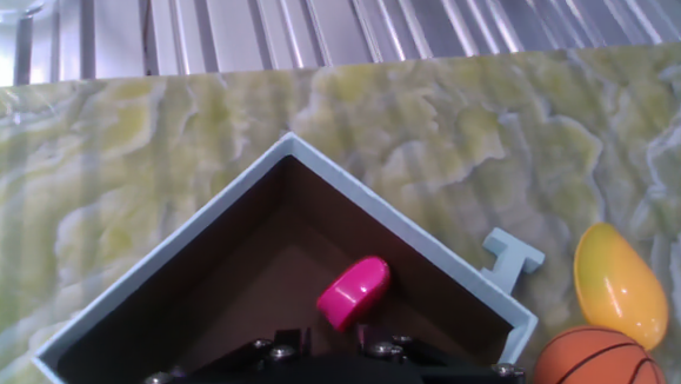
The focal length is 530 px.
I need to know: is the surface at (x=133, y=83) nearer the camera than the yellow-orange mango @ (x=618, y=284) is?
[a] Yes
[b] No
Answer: b
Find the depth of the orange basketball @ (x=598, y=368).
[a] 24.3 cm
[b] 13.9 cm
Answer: a
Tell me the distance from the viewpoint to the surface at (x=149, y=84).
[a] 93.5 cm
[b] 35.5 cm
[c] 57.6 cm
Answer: b
